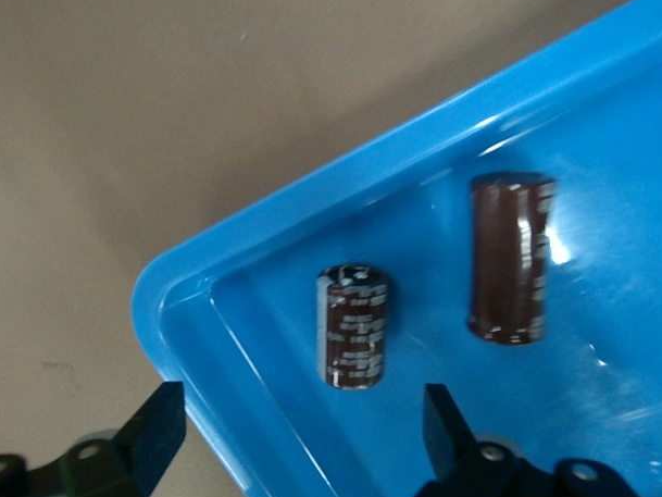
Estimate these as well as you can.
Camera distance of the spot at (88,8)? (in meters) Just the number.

0.172

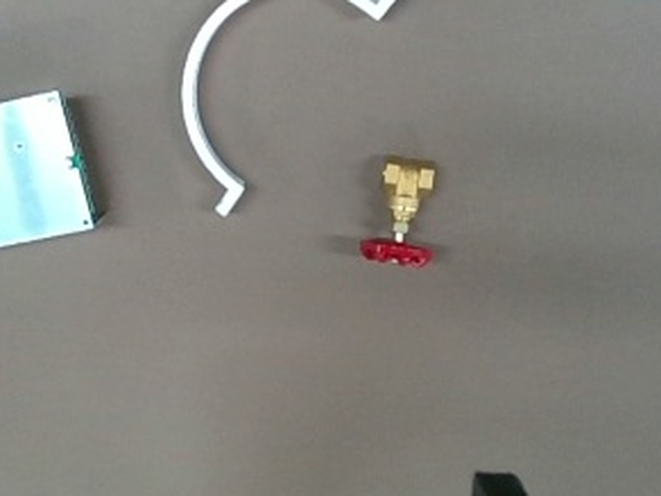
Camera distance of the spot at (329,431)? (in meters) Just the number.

0.693

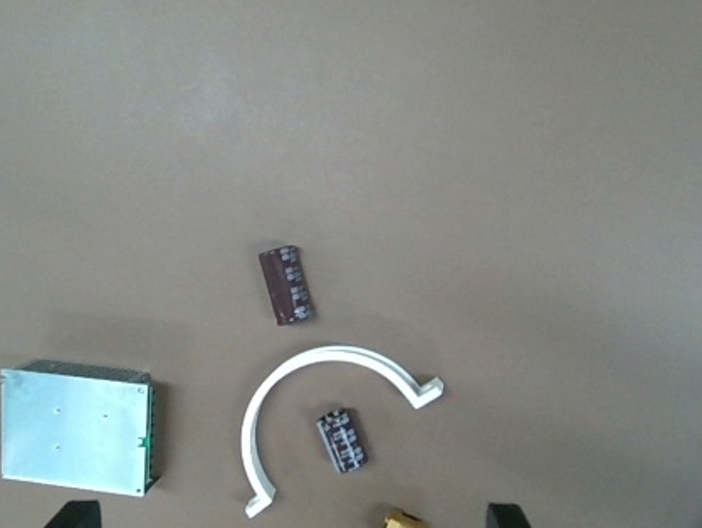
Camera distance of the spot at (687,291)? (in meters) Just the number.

0.524

